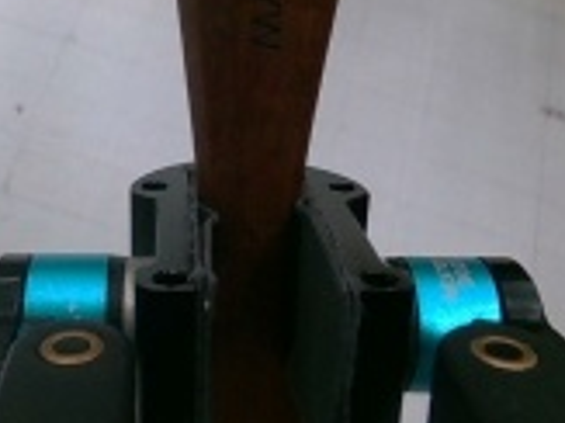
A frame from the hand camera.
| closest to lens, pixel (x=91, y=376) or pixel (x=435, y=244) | pixel (x=91, y=376) |
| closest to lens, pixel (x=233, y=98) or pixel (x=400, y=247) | pixel (x=233, y=98) |
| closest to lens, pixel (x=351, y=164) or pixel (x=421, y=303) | pixel (x=421, y=303) |
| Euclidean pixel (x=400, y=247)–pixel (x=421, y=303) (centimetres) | 17.1 |
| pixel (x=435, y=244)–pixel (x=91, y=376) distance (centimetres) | 20.1 |
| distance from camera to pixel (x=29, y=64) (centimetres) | 23.5 |
